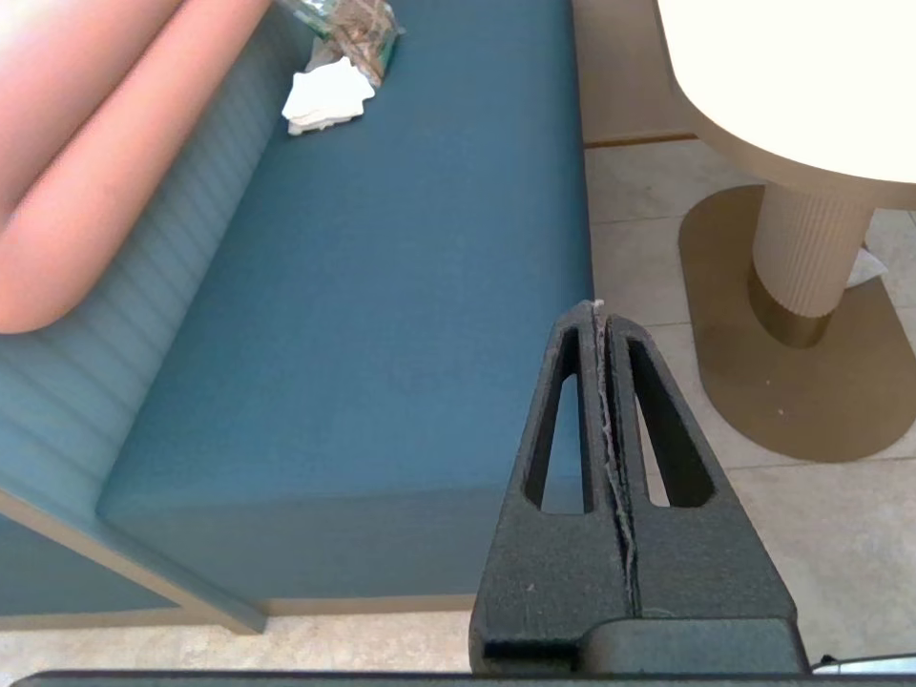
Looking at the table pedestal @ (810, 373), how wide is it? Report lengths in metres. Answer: About 0.413 m across.
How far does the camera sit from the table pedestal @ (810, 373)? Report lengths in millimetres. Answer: 1157 mm from the camera.
